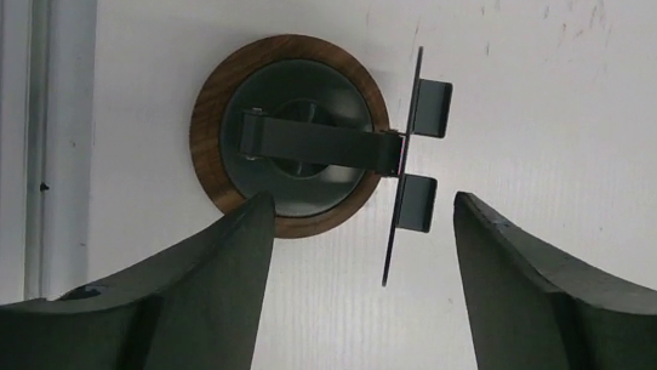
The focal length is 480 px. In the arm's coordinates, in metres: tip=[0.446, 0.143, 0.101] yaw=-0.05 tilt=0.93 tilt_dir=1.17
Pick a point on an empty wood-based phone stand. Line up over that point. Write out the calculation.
Empty wood-based phone stand: at (296, 136)
Where the gripper would land: (296, 181)
Offset right in the picture: about -0.006 m
Offset up in the picture: about 0.021 m
Picture right, in the arm's axes = (cos(yaw), sin(yaw)) = (cos(-0.05), sin(-0.05)) = (0.999, -0.050)
Picture up, in the arm's axes = (-sin(yaw), cos(yaw)) = (0.050, 0.999)
Move = offset right * picture right + offset up * picture up = -0.006 * (0.999, -0.050) + 0.021 * (0.050, 0.999) = (-0.005, 0.021) m
Goal = tip + move = (0.446, 0.143) + (-0.005, 0.021) = (0.441, 0.164) m
Length of the move = sqrt((-0.005)^2 + 0.021^2) = 0.022 m
Lined up to begin with (within 0.02 m)? 0.022 >= 0.02, so no
